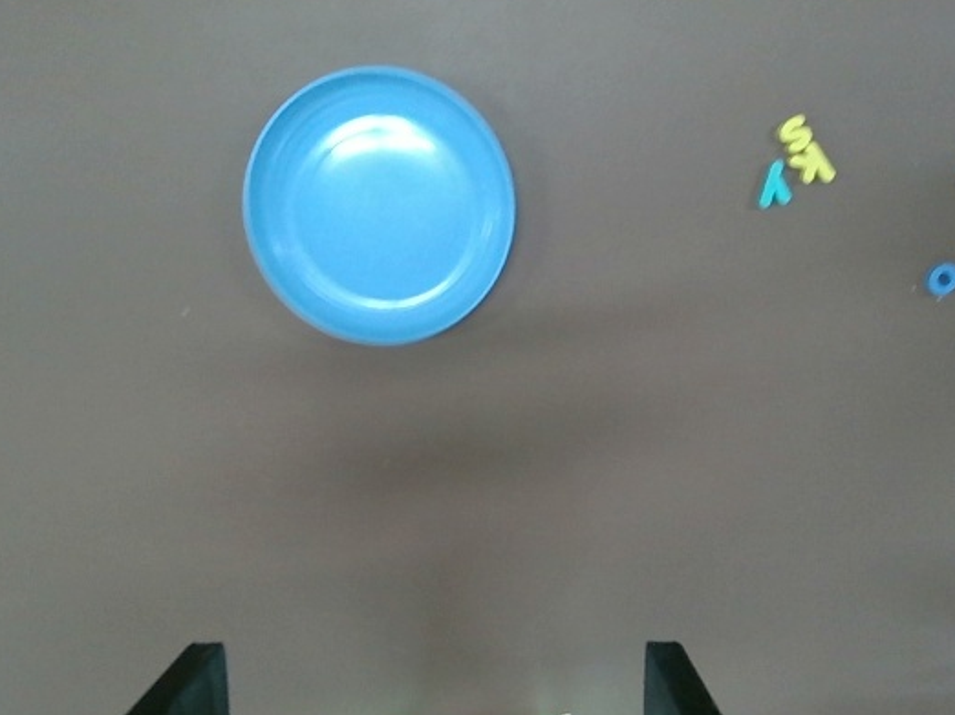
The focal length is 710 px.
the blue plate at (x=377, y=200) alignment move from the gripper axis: left: 70 millimetres, up: 172 millimetres
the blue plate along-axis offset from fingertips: 385 millimetres
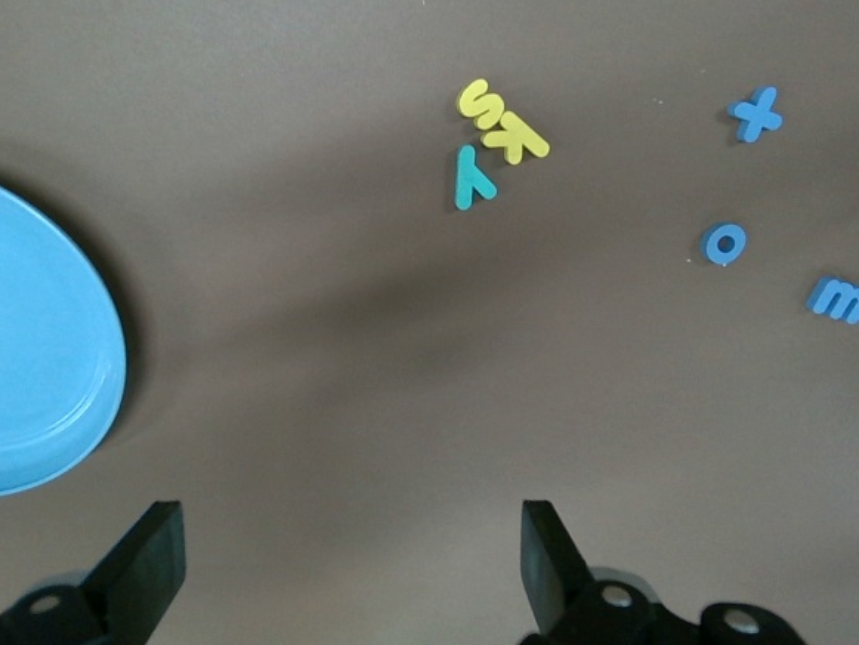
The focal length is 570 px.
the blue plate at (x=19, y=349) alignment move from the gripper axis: left: 198 millimetres, up: 19 millimetres
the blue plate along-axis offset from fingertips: 157 millimetres
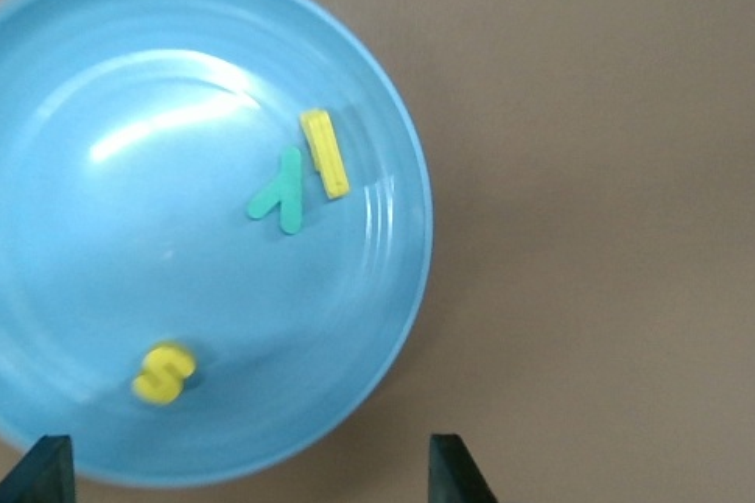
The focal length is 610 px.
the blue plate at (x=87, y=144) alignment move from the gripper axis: left: 68 millimetres, up: 85 millimetres
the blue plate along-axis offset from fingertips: 76 millimetres
